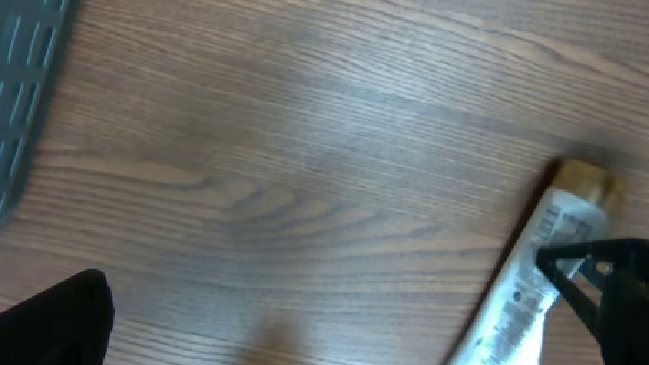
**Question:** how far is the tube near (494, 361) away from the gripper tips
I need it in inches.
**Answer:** about 12.6 in

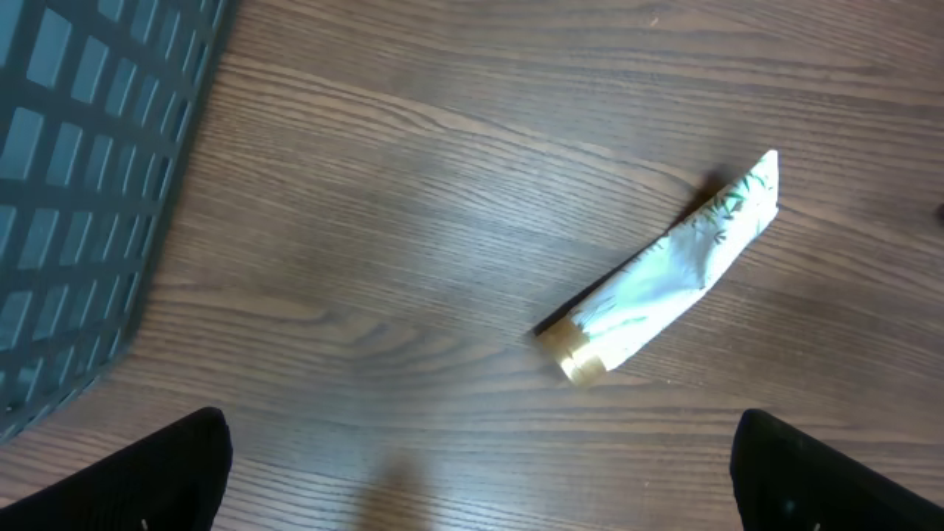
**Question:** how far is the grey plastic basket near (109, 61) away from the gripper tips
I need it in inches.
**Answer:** about 8.8 in

